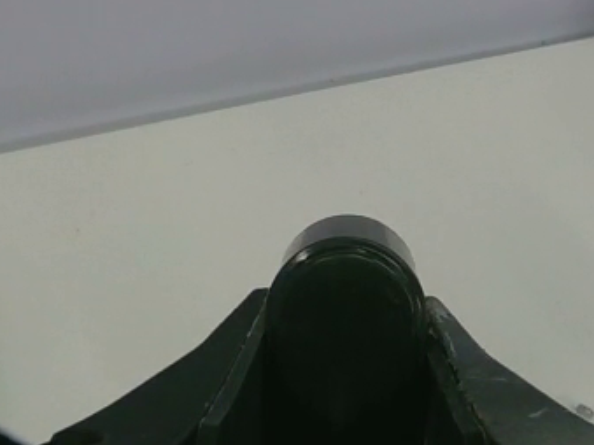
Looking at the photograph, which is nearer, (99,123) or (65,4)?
(65,4)

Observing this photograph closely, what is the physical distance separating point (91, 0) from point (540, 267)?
0.459 m

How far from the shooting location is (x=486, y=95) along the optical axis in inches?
29.79

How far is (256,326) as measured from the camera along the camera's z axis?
12.1 cm

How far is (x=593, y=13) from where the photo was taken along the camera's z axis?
2.841 feet

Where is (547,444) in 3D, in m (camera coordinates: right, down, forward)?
(0.026, 0.023, 0.070)

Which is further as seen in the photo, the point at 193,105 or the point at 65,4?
the point at 193,105

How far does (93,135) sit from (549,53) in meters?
0.543

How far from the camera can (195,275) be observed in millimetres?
560

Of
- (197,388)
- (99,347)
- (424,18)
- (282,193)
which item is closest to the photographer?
(197,388)

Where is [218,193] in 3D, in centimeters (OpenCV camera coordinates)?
(-7.1, -2.6, 62.9)

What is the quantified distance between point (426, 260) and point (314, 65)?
0.289 meters

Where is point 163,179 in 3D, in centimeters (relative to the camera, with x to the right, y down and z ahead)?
(-12.2, -3.9, 64.0)

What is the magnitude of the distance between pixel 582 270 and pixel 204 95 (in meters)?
0.417

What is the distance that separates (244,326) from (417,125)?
0.618m

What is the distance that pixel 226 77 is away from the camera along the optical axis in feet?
2.393

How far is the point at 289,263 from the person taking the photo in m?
0.115

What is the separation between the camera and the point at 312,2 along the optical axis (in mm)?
703

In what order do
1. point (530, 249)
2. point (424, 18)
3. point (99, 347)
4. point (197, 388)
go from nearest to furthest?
point (197, 388), point (99, 347), point (530, 249), point (424, 18)

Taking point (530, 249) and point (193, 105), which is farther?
point (193, 105)

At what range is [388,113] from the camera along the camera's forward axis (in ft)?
2.380

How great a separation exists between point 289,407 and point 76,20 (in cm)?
58.9

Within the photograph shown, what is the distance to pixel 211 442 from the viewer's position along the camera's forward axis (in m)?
0.079
